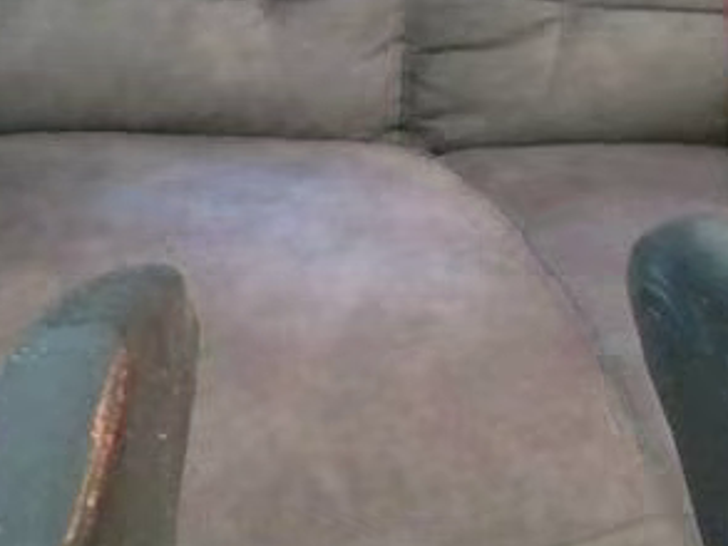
* **the spot at x=657, y=21 distance to camera:** 942 millimeters
* **depth reading for the spot at x=505, y=413:** 543 millimeters
* **distance from camera to the spot at x=726, y=35:** 952 millimeters
* **nearest to cam (the spot at x=724, y=482|the spot at x=209, y=60):** The spot at x=724, y=482
* **est. distance the spot at x=724, y=482 to the spot at x=505, y=413:** 464 millimeters
